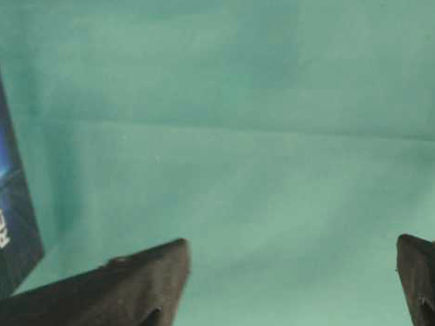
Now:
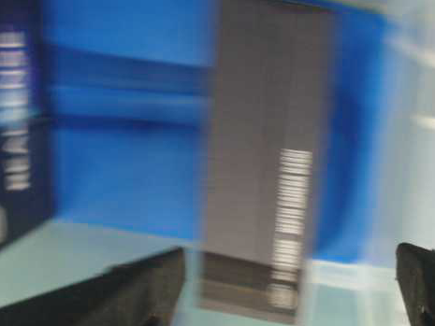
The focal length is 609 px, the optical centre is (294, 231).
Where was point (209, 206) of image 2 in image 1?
out of view
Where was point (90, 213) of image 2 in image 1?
out of view
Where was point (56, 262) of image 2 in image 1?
out of view
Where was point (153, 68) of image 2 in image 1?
out of view
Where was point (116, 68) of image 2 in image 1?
out of view
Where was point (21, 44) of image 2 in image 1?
out of view
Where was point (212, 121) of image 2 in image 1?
out of view
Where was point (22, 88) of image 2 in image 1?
out of view
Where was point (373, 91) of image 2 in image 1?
out of view
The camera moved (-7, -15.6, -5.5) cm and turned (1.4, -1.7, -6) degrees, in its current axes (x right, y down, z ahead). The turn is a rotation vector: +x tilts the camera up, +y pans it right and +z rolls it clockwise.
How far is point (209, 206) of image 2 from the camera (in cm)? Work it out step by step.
Match in image 1: out of view, so can't triangulate
Depth by eye ≈ 27.6 cm
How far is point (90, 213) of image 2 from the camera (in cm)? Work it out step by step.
Match in image 1: out of view, so can't triangulate
Depth by eye ≈ 38.9 cm
